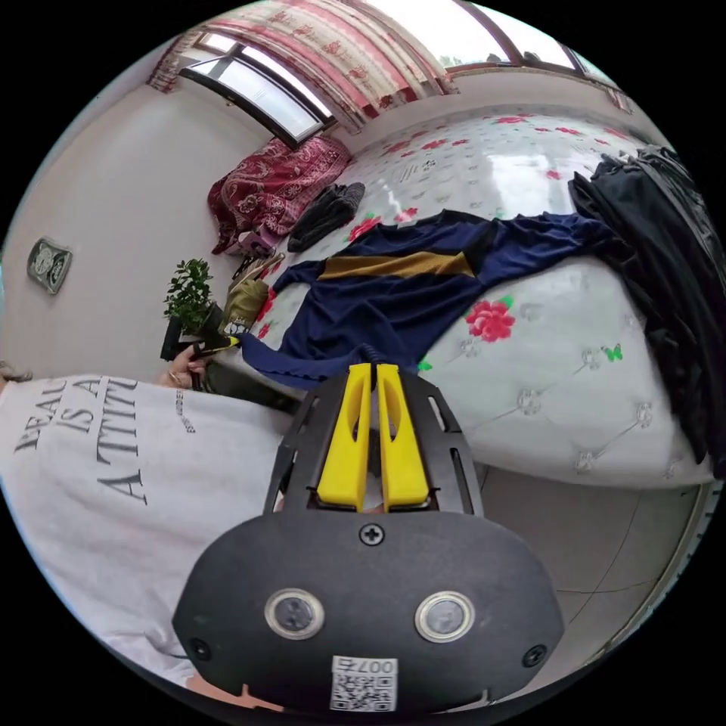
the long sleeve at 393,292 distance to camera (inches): 21
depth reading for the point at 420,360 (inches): 17
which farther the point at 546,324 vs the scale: No scale in this image.
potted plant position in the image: 190,292
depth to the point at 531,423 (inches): 11
